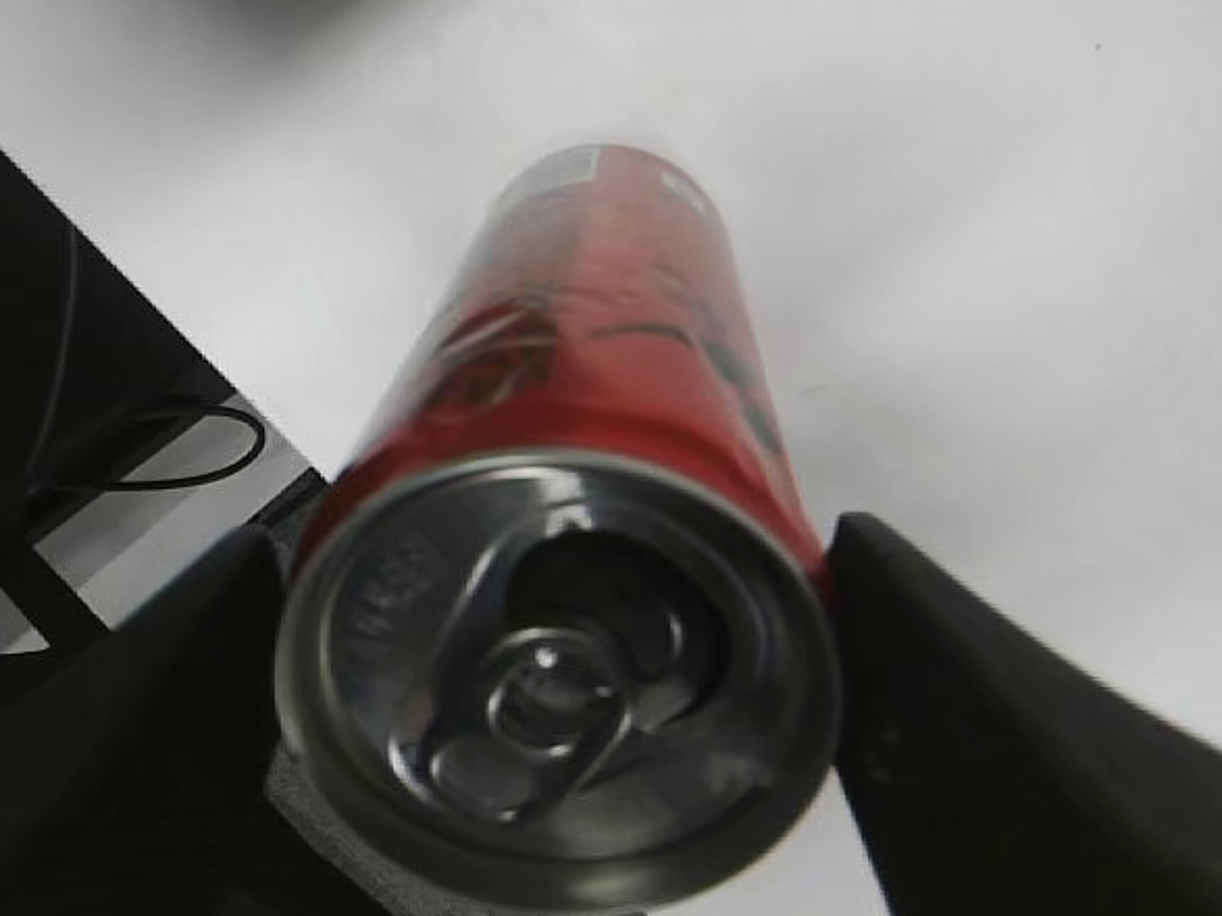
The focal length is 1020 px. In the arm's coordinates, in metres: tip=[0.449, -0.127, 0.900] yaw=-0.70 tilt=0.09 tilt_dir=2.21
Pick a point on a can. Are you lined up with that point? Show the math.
Can: pixel (602, 382)
Where the gripper would land: (552, 607)
Offset right in the picture ≈ 0.005 m
Offset up in the picture ≈ 0.033 m
Picture right, in the arm's axes = (cos(yaw), sin(yaw)) = (cos(-0.70), sin(-0.70)) = (0.765, -0.644)
Picture up, in the arm's axes = (-sin(yaw), cos(yaw)) = (0.644, 0.765)
Move = offset right × picture right + offset up × picture up = 0.005 × (0.765, -0.644) + 0.033 × (0.644, 0.765) = (0.025, 0.022) m
Target = tip + move = (0.449, -0.127) + (0.025, 0.022) = (0.474, -0.105) m
Length of the move = √(0.025² + 0.022²) = 0.033 m
Lined up (within 0.02 m)? 0.033 ≥ 0.02, so no
